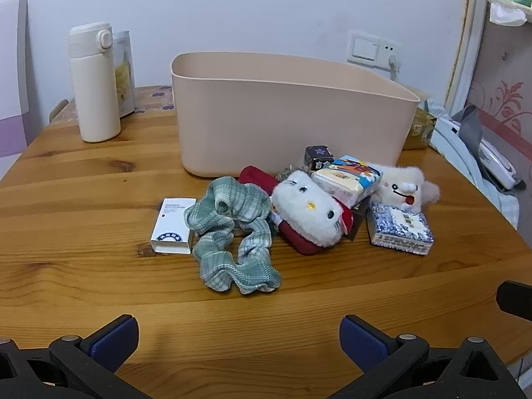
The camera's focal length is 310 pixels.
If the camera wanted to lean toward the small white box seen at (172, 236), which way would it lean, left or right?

left

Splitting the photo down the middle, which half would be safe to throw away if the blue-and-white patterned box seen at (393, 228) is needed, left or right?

left

